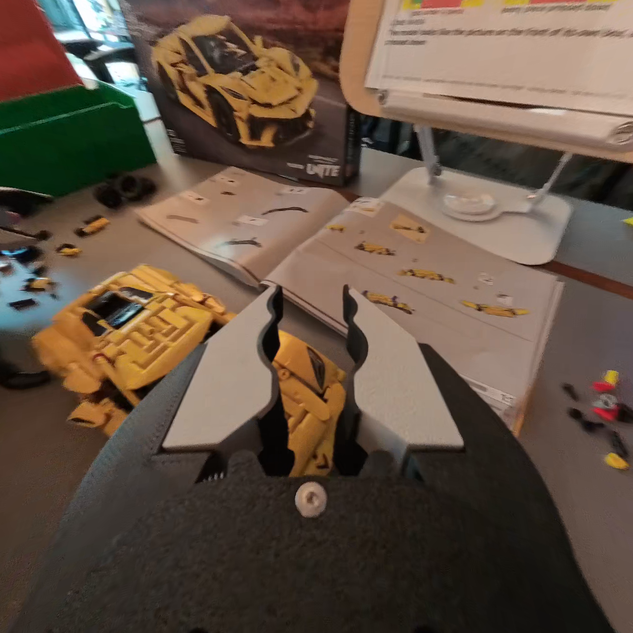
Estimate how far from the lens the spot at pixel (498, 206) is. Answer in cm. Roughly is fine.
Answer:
around 36 cm
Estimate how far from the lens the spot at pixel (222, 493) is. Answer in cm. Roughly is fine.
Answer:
around 5 cm
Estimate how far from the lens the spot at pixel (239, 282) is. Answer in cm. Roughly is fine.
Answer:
around 31 cm
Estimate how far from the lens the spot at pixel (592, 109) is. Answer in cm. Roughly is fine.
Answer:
around 19 cm
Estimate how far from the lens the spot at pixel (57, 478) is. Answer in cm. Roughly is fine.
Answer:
around 19 cm
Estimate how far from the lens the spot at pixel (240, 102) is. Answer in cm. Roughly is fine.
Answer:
around 40 cm
